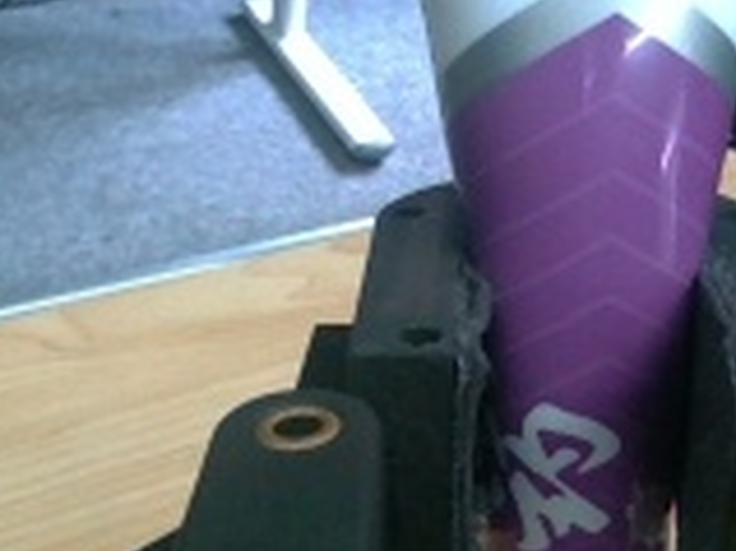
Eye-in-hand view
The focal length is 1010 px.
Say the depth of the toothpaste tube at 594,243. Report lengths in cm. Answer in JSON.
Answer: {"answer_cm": 8.3}
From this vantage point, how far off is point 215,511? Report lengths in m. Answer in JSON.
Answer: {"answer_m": 0.066}
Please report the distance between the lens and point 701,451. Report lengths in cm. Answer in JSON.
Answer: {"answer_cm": 8.4}
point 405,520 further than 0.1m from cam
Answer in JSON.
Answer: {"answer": false}
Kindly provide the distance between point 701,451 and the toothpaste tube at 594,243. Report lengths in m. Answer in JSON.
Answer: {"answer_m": 0.020}
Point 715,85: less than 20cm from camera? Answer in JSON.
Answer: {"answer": true}
